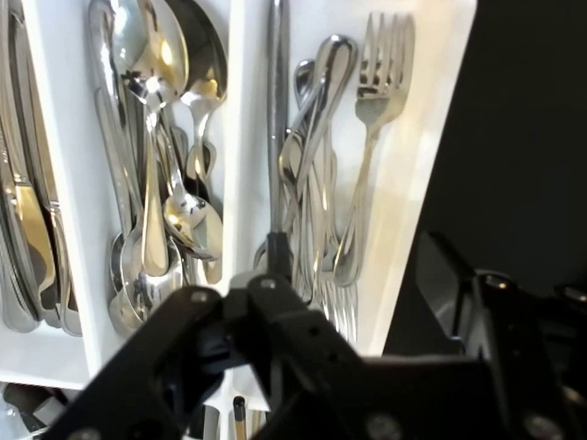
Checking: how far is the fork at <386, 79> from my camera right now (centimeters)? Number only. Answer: 23.2
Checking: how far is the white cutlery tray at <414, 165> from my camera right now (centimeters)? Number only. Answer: 22.6
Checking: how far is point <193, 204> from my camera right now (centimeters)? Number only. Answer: 27.1
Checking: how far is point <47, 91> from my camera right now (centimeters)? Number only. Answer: 21.7
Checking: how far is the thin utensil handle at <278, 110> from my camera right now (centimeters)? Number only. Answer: 24.8
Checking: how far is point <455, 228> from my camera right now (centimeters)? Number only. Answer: 28.9
